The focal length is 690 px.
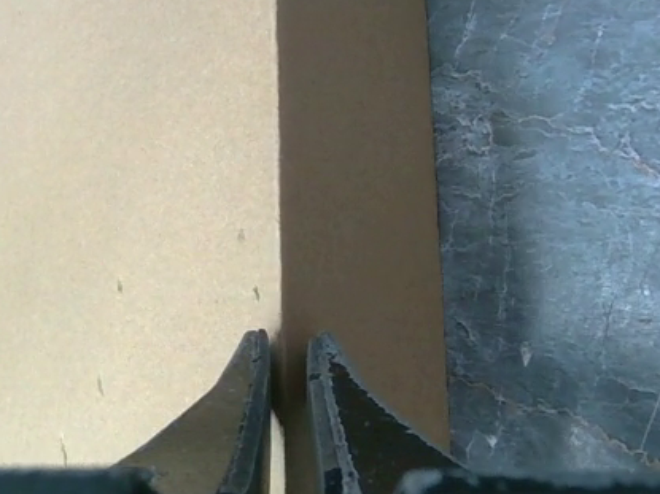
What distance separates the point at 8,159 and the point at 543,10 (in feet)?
0.642

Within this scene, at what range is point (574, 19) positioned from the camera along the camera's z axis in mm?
173

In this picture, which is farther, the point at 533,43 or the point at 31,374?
the point at 31,374

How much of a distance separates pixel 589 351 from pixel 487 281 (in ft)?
0.106

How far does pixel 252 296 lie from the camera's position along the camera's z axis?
0.150 meters

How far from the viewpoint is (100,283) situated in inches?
7.83

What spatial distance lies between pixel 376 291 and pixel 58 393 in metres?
0.113

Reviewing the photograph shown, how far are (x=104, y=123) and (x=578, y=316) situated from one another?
14.5cm

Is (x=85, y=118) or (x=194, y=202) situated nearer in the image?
(x=194, y=202)

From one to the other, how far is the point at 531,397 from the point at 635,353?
0.028 metres

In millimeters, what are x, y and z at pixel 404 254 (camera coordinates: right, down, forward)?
(19, 2, 177)

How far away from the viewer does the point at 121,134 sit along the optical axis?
19.9cm

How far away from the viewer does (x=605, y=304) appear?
0.160m

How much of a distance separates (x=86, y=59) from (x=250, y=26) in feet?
0.275

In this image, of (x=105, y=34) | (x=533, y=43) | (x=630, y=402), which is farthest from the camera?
(x=105, y=34)

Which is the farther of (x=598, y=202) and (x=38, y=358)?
(x=38, y=358)

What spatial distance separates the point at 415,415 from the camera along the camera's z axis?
172mm

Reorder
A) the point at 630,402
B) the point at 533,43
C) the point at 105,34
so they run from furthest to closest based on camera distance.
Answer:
the point at 105,34, the point at 533,43, the point at 630,402

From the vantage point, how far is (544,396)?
6.60 inches

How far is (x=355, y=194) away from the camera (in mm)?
165

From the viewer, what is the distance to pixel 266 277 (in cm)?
14.7

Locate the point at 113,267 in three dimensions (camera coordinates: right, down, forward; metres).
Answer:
(-0.062, 0.006, 0.195)

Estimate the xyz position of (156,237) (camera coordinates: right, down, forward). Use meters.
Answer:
(-0.046, -0.002, 0.180)
